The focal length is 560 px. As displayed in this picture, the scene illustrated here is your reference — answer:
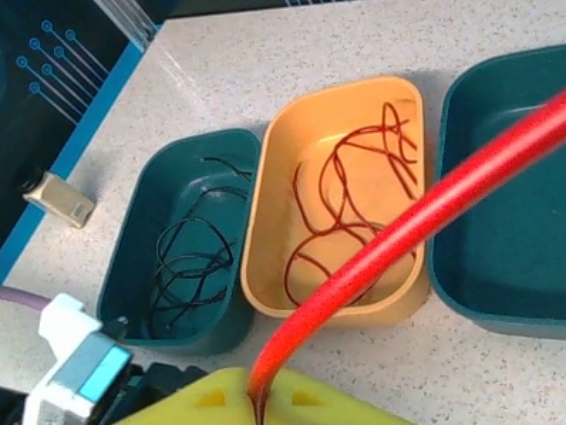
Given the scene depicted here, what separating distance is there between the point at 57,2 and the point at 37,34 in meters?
0.07

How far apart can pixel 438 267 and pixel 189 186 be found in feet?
1.13

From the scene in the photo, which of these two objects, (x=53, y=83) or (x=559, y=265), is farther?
(x=53, y=83)

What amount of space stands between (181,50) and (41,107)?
240 millimetres

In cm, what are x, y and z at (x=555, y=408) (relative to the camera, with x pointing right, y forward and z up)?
(19.0, 40.1, -13.7)

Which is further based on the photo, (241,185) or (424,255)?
(241,185)

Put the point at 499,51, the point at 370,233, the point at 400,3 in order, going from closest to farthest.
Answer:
the point at 370,233
the point at 499,51
the point at 400,3

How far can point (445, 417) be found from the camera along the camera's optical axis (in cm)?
42.9

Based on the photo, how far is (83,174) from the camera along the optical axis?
0.82 metres

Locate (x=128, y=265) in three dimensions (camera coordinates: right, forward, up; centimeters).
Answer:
(-16.8, 60.1, -5.7)

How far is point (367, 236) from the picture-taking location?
53.5cm

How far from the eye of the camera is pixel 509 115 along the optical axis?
0.53 m

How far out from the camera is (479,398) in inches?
16.73

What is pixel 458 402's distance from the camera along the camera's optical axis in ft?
1.41

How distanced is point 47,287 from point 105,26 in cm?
47.4

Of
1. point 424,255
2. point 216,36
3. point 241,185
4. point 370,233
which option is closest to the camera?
point 424,255

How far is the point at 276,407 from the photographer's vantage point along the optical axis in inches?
3.01

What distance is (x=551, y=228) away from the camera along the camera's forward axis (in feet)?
1.51

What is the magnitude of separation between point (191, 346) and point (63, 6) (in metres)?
0.64

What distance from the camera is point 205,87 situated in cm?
78.7

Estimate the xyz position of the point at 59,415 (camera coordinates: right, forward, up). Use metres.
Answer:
(-0.098, 0.241, -0.089)

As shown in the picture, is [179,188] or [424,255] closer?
[424,255]

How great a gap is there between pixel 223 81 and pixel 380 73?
236 millimetres
